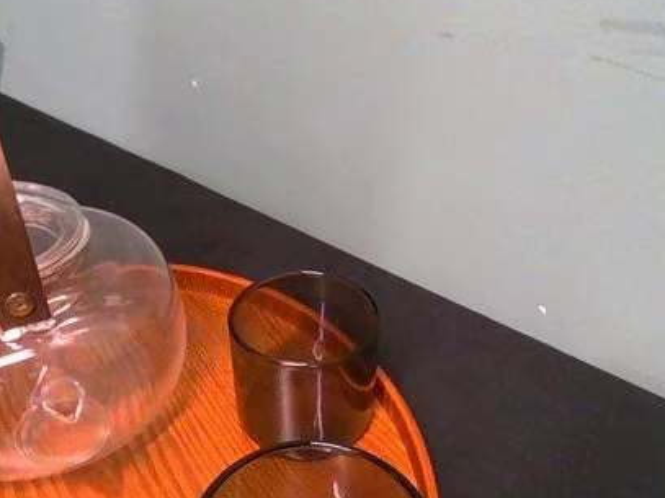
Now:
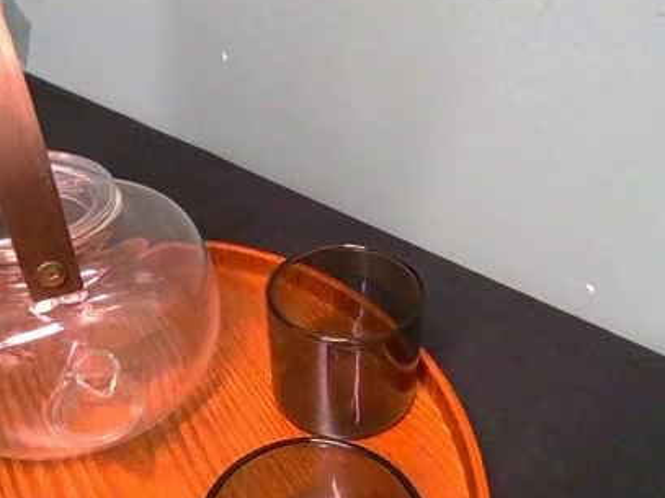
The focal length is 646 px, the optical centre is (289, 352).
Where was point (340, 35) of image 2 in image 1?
[303, 66]
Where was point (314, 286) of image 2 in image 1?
[278, 309]
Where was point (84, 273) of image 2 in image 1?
[53, 300]
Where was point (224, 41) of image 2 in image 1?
[193, 69]
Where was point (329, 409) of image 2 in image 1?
[291, 428]
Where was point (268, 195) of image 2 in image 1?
[237, 217]
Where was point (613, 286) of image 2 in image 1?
[562, 308]
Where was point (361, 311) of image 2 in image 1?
[322, 332]
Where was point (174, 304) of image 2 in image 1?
[142, 327]
